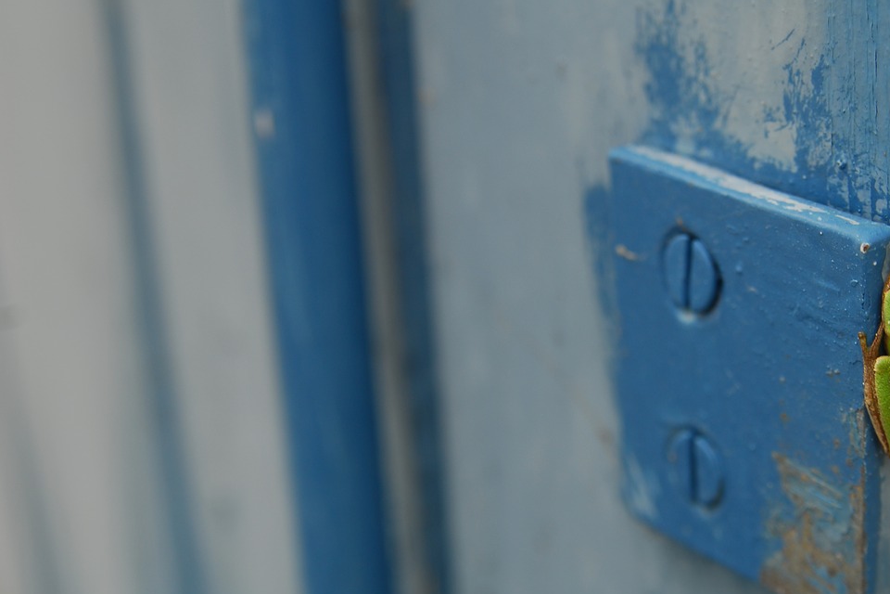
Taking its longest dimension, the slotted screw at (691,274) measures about 0.6 inches.
